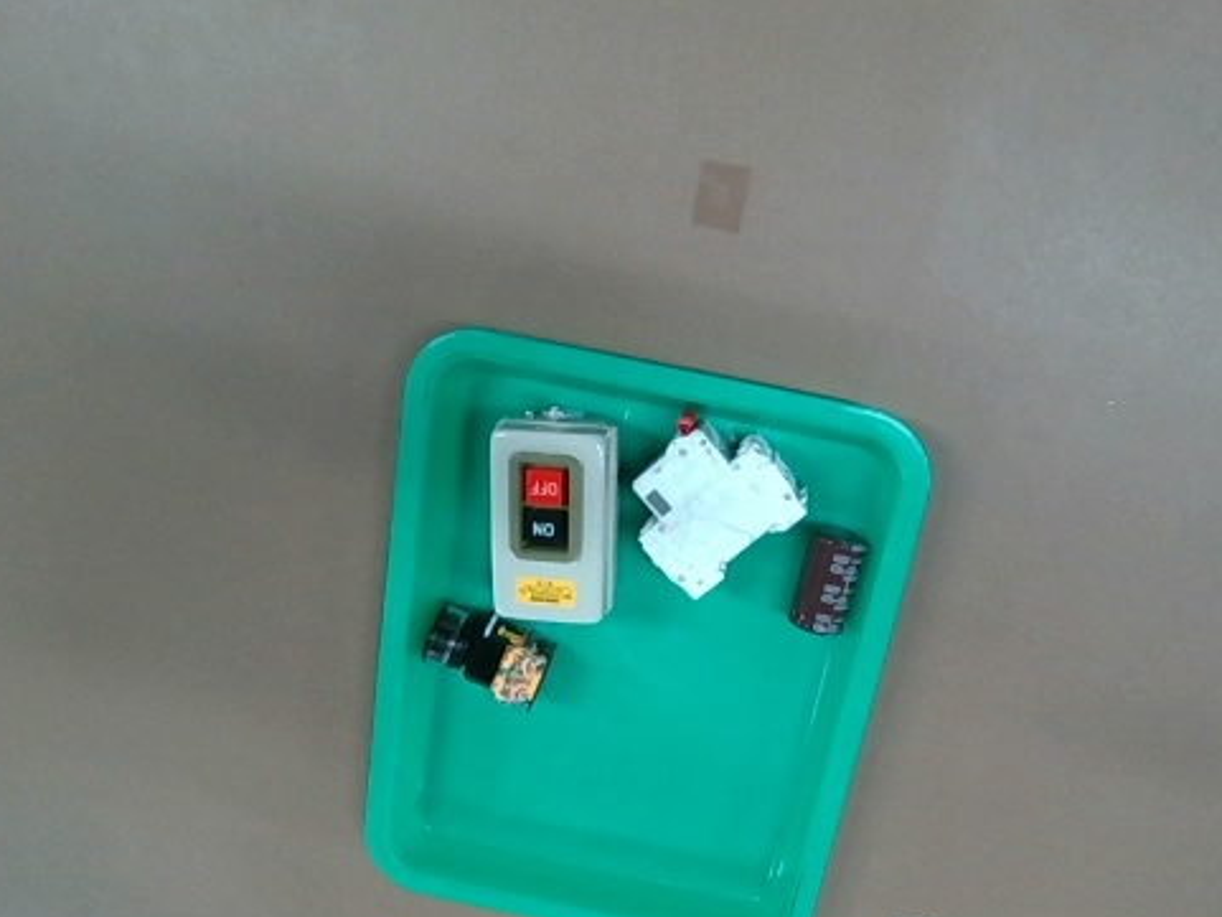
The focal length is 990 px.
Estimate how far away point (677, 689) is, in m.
0.554
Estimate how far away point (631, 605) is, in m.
0.541
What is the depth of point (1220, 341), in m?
0.466
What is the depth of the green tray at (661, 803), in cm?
52.8
